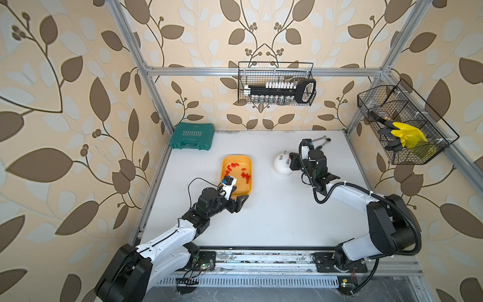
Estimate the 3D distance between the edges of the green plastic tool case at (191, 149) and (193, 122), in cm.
18.9
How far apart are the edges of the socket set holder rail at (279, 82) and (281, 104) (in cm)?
10.8
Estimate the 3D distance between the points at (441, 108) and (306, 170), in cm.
51.5
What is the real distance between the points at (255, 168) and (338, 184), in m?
0.529
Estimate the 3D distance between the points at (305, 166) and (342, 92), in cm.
56.0
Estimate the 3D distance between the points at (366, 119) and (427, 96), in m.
0.211
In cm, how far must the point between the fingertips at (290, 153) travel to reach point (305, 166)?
14.5
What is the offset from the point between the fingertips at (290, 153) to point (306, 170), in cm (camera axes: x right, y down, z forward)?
3.1, 6.7, -14.6
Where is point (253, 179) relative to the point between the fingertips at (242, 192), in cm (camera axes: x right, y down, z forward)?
5.5, -2.6, 19.6
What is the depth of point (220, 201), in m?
0.721
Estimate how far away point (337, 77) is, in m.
0.981
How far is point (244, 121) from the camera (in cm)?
121.1
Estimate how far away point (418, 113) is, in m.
0.714
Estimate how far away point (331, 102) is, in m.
1.101
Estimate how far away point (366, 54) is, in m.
0.889
